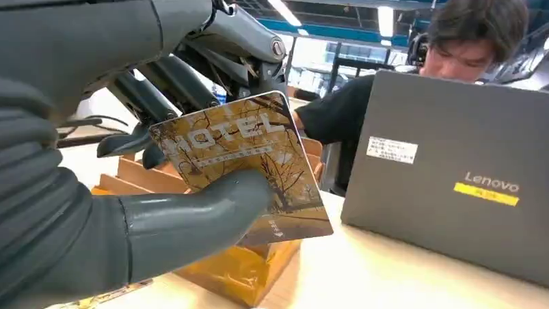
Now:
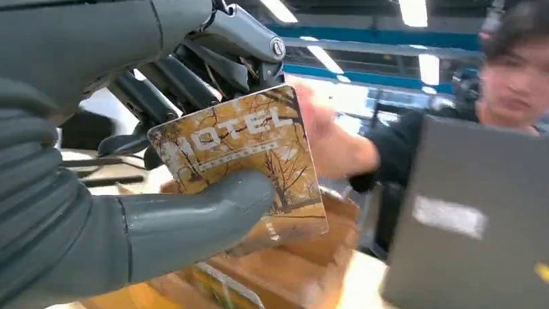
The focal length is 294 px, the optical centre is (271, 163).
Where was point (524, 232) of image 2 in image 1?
[446, 159]
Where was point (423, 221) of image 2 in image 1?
[373, 156]
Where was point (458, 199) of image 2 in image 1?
[400, 136]
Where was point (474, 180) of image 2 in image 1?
[412, 120]
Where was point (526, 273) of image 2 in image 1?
[448, 191]
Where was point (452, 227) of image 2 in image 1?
[396, 159]
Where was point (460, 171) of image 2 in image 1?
[401, 113]
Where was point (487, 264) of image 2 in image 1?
[421, 186]
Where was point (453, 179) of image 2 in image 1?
[396, 120]
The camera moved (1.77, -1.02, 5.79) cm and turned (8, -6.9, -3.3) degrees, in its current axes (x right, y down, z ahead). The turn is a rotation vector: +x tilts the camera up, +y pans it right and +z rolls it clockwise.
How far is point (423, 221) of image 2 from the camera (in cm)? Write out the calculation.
Same point in image 1: (373, 156)
Lens distortion: small
With the camera's turn undone = (373, 156) rotated by (-8, 6.9, 3.3) degrees = (415, 205)
Shift in y = 205 − 221 = -16 px
Pixels from centre = 205 − 163 = 42 px
Depth = (focal length × move down − pixels from centre × move ahead) / shift = (294 × (-1.02) − 42 × 5.79) / (-16) = (-299.88 − 243.18) / (-16) = -543.06 / (-16) = 33.9 cm
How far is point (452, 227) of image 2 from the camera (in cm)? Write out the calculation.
Same point in image 1: (396, 159)
Lens distortion: small
With the camera's turn undone = (396, 159) rotated by (-8, 6.9, 3.3) degrees = (441, 210)
Shift in y = 210 − 227 = -17 px
Pixels from centre = 210 − 163 = 47 px
Depth = (focal length × move down − pixels from centre × move ahead) / shift = (294 × (-1.02) − 47 × 5.79) / (-17) = (-299.88 − 272.13) / (-17) = -572.01 / (-17) = 33.6 cm
